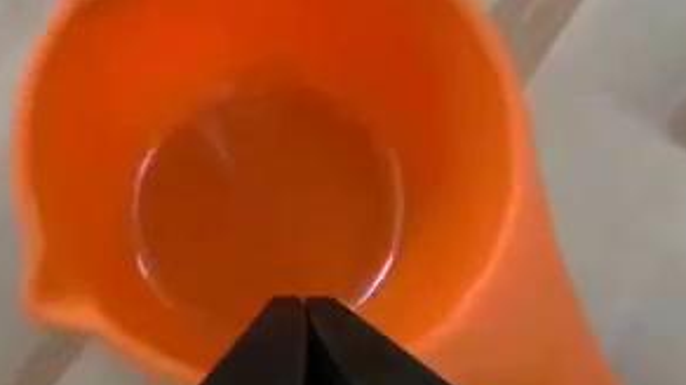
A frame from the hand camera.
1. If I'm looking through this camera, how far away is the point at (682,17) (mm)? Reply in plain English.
From the lens, the point at (682,17) is about 184 mm away.
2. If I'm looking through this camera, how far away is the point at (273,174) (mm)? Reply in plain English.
From the lens, the point at (273,174) is about 161 mm away.
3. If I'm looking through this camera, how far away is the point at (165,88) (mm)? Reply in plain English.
From the lens, the point at (165,88) is about 146 mm away.
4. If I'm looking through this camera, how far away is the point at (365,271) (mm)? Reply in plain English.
From the lens, the point at (365,271) is about 159 mm away.
